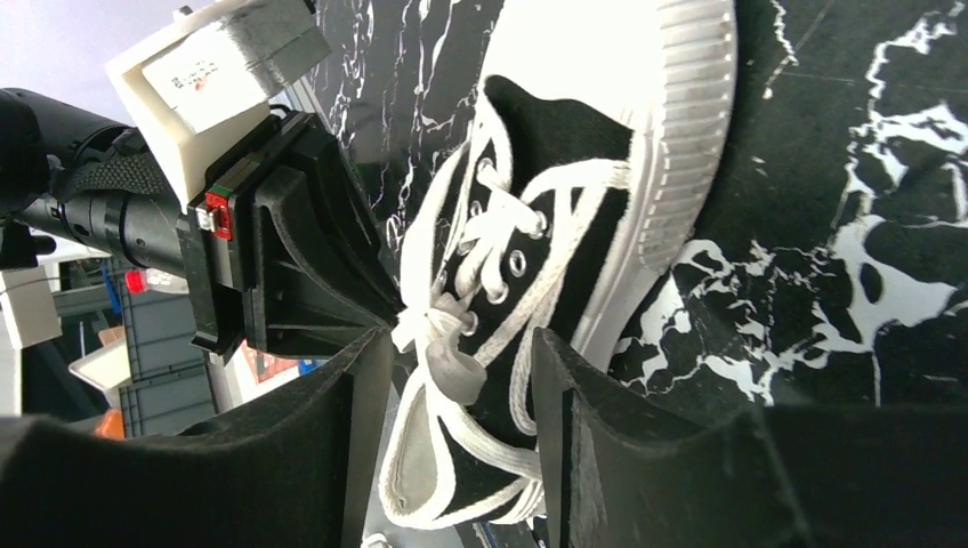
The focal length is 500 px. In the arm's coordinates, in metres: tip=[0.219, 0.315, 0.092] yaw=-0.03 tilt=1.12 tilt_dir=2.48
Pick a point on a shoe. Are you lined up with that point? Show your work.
Shoe: pixel (566, 194)
Going straight down, the gripper lands at: (510, 324)
Error right in the image ≈ 0.013 m
Error up in the image ≈ 0.041 m
Image right, in the arm's axes = (cos(yaw), sin(yaw)) = (cos(-0.03), sin(-0.03)) = (1.000, -0.030)
Image up, in the arm's axes = (-sin(yaw), cos(yaw)) = (0.030, 1.000)
Move = error right * image right + error up * image up = 0.013 * (1.000, -0.030) + 0.041 * (0.030, 1.000) = (0.014, 0.041) m
New position = tip + move = (0.219, 0.315) + (0.014, 0.041) = (0.233, 0.356) m
Length of the move = sqrt(0.014^2 + 0.041^2) = 0.043 m
Lined up (within 0.02 m)? 0.043 >= 0.02, so no
